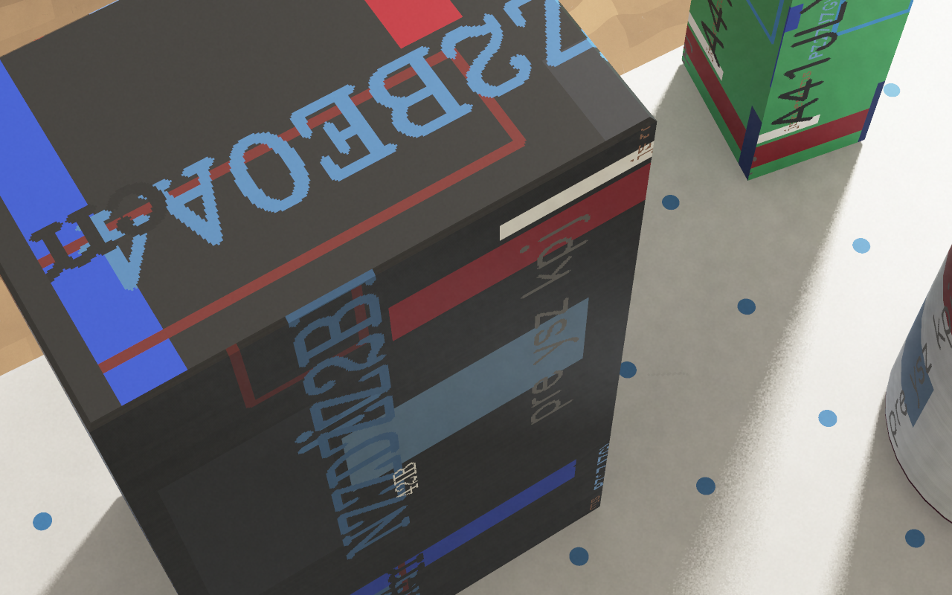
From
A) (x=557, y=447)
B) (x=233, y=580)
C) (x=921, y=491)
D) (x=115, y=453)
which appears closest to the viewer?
(x=115, y=453)

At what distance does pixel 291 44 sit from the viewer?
0.830 feet

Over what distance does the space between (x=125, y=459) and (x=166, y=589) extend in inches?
6.03

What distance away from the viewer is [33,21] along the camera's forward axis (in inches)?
51.82

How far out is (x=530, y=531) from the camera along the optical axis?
373 millimetres

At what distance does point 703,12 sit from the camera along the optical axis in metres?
0.419

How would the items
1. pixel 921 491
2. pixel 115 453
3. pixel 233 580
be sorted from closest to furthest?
1. pixel 115 453
2. pixel 233 580
3. pixel 921 491

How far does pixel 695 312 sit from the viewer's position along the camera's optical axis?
0.413m

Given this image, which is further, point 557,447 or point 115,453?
point 557,447

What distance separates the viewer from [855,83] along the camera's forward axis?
1.335 ft

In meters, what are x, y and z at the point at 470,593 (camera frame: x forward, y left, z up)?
(0.380, 0.001, -0.068)

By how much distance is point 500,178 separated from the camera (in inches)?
9.50

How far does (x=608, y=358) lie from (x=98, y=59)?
0.371ft

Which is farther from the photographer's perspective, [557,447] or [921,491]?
[921,491]

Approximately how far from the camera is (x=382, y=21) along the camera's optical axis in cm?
25.5

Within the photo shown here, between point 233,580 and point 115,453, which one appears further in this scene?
point 233,580

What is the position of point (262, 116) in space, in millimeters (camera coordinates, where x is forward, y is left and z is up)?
(247, 32, 27)

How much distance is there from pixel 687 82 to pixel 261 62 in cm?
21.4

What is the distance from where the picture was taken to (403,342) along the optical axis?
25.8 cm

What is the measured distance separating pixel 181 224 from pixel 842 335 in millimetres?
217

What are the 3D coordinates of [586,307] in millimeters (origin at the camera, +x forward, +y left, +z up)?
(288, -19, -2)

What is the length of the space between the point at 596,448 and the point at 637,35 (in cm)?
98.4

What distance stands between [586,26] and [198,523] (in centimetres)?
107.7
